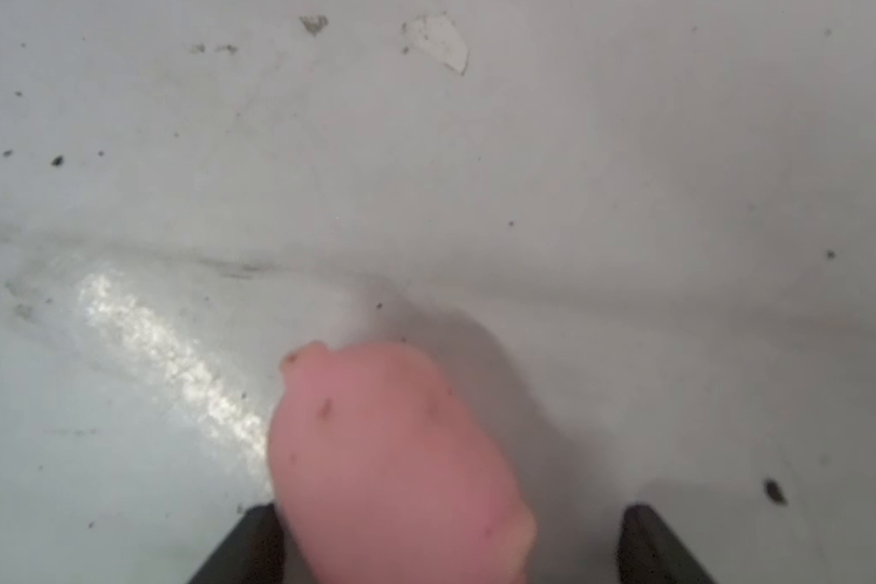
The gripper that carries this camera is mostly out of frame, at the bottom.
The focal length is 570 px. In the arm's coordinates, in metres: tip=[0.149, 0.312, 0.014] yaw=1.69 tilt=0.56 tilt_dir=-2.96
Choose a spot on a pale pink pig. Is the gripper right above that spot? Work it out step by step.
Pale pink pig: pixel (405, 513)
Going straight down, the gripper lands at: (437, 537)
Error right in the image ≈ -0.004 m
Error up in the image ≈ 0.010 m
Image right, in the arm's axes = (cos(yaw), sin(yaw)) = (cos(1.69), sin(1.69)) = (-0.119, 0.993)
Image up, in the arm's axes = (-sin(yaw), cos(yaw)) = (-0.993, -0.119)
Move = error right * image right + error up * image up = -0.004 * (-0.119, 0.993) + 0.010 * (-0.993, -0.119) = (-0.009, -0.005) m
Goal = tip + move = (0.149, 0.312) + (-0.009, -0.005) = (0.140, 0.307) m
Length of the move = sqrt((-0.009)^2 + (-0.005)^2) = 0.010 m
Lined up (within 0.02 m)? 0.010 < 0.02, so yes
